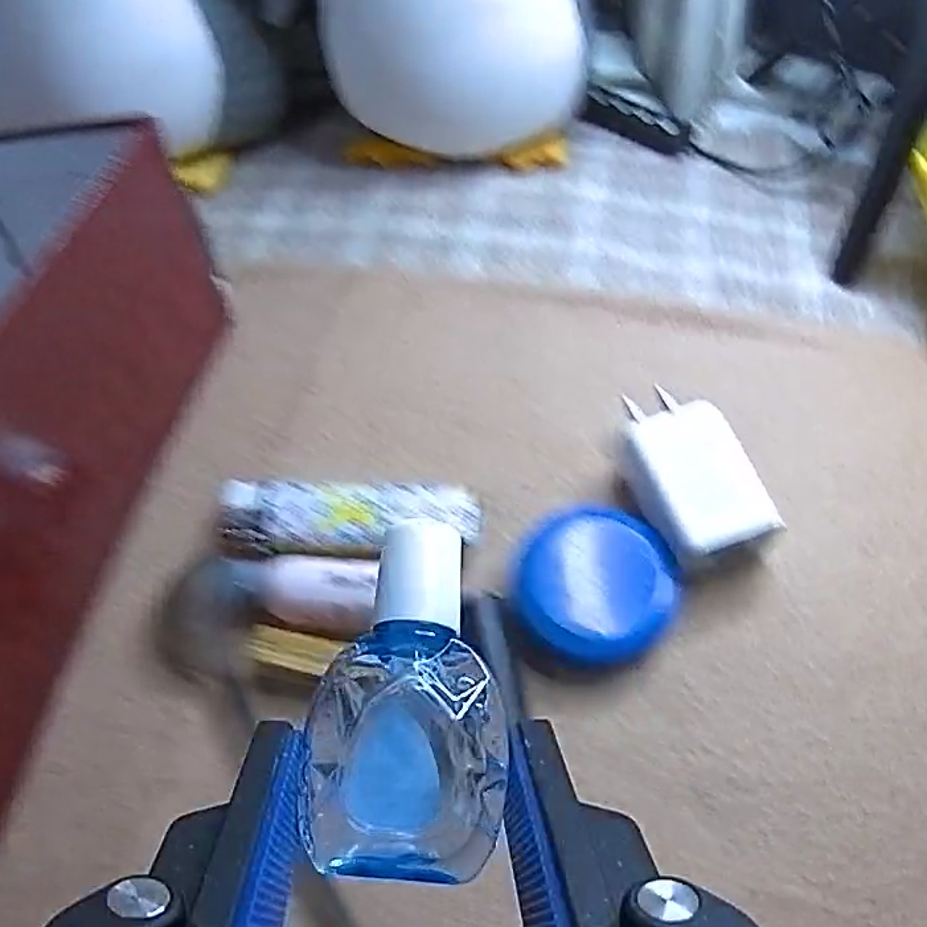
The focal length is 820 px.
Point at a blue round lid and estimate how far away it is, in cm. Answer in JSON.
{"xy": [598, 591], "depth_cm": 22.8}
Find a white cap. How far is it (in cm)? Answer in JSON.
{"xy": [422, 554], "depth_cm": 12.8}
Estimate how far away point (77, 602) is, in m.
0.250
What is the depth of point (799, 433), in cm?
26.3
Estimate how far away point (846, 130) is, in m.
0.297
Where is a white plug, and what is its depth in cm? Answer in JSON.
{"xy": [694, 483], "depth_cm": 23.3}
